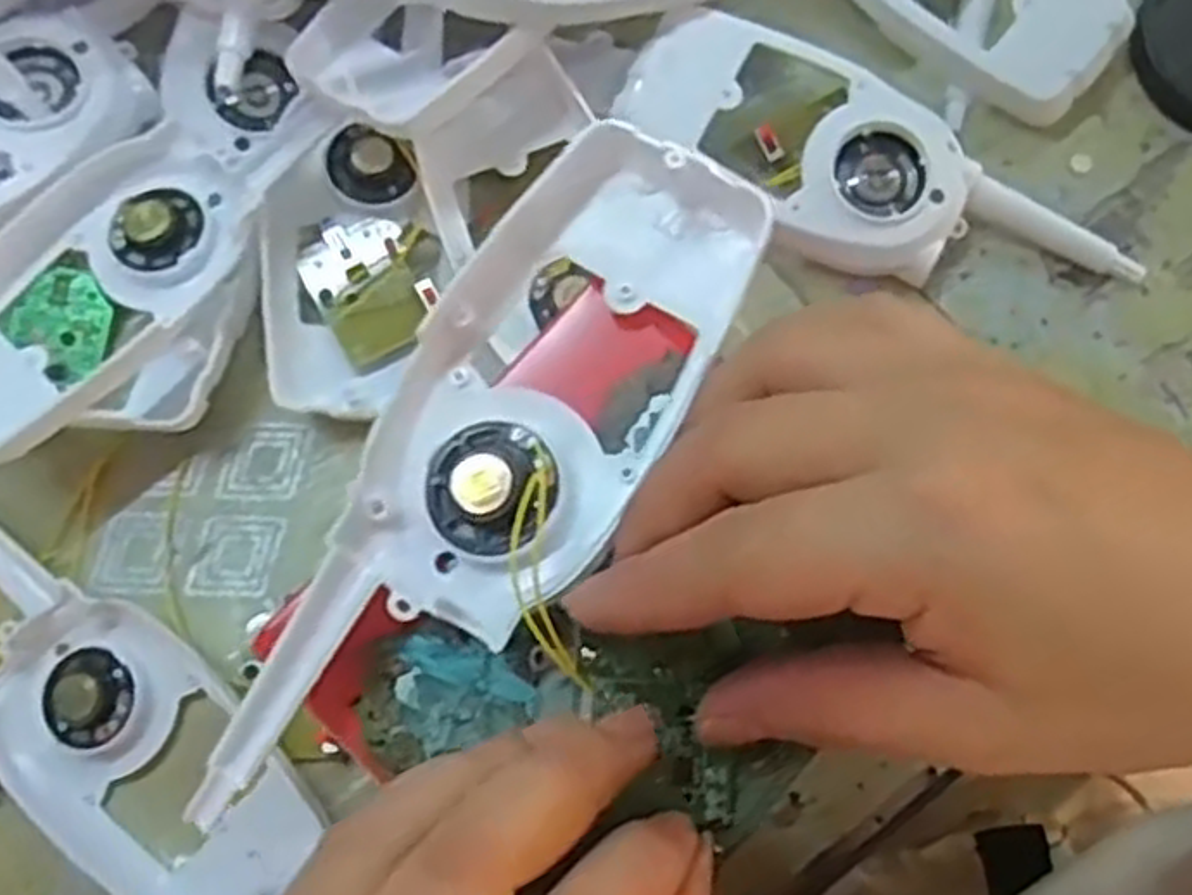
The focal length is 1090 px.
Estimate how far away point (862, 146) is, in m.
0.323
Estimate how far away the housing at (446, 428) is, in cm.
23.1
